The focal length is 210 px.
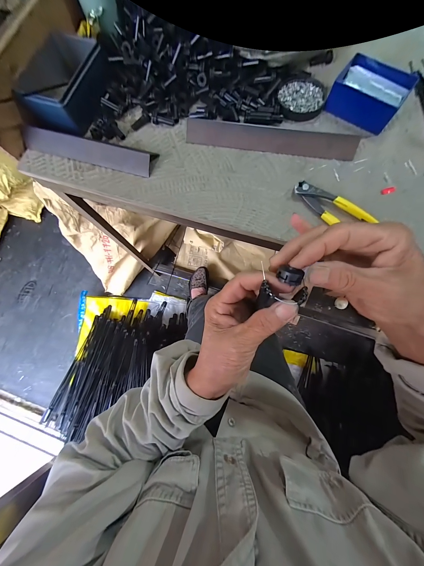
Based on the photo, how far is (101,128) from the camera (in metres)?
0.382

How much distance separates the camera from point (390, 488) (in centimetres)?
21.0

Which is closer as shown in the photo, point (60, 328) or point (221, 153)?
point (221, 153)

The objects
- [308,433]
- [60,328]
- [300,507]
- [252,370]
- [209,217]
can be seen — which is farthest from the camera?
[60,328]

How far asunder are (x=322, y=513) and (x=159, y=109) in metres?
0.587

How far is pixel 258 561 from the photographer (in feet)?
0.454

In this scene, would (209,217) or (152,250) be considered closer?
(209,217)

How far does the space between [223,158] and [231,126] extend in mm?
50

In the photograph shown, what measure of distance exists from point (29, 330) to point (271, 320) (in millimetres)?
1481

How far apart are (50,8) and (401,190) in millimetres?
673

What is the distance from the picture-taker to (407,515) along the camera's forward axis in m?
0.189

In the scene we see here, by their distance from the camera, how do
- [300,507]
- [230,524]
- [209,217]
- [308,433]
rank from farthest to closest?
[308,433], [209,217], [300,507], [230,524]

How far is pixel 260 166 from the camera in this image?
365 millimetres

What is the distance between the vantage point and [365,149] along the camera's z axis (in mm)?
366

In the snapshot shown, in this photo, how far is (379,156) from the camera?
363 millimetres

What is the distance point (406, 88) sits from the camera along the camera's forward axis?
348 mm

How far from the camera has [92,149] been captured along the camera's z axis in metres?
0.360

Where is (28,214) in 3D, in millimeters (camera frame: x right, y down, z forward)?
(-1100, -406, 1282)

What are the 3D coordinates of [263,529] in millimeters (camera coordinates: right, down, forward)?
(39, 183, 159)

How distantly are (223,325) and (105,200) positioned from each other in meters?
0.373

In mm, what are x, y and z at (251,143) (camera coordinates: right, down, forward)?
(69, -240, 371)

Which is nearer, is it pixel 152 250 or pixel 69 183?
pixel 69 183

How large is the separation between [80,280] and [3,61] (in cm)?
102.9
